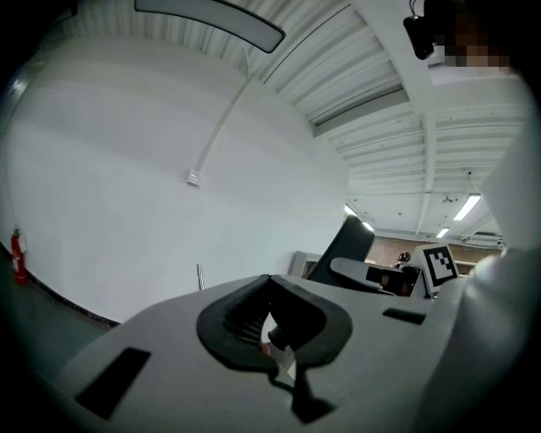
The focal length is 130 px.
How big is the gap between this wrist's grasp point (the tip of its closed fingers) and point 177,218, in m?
0.871

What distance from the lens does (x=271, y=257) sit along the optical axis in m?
1.154

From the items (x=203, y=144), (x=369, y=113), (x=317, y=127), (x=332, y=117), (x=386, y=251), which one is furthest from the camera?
(x=386, y=251)

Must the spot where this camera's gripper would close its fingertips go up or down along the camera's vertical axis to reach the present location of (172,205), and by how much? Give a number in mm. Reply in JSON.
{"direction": "up", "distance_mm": 114}

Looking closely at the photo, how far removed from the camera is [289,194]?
49.01 inches

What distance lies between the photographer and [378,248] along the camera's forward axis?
5346 millimetres

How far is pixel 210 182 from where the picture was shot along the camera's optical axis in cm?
83.8

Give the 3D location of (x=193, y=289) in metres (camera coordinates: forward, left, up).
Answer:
(0.773, 0.570, -0.547)

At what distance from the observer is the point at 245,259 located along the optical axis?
3.307 feet

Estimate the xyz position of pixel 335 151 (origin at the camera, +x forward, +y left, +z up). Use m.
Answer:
(1.788, -1.026, 1.015)

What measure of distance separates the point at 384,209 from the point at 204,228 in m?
5.070

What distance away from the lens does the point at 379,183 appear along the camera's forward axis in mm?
2330

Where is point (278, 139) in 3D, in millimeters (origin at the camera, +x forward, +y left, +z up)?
(1150, -76, 754)

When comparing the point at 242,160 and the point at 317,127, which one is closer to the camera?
the point at 242,160

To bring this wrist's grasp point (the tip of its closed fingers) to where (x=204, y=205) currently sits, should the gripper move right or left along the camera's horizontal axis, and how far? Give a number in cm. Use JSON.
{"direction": "left", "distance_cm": 46.3}

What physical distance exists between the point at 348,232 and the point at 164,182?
38.20 inches

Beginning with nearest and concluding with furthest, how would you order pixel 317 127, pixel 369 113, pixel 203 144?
pixel 203 144 < pixel 369 113 < pixel 317 127

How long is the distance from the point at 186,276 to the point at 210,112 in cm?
123.4

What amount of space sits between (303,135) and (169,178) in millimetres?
1439

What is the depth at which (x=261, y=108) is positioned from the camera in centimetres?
102.6

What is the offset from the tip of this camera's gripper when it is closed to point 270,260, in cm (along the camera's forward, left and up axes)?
(104.2, 0.7, -37.4)

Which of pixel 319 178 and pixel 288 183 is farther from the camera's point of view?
pixel 319 178

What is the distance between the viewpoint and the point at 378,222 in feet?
15.800

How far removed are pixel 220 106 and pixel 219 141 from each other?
0.341m

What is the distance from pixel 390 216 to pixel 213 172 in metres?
5.721

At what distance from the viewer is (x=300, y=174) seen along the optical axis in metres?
1.327

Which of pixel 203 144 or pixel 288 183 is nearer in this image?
pixel 203 144
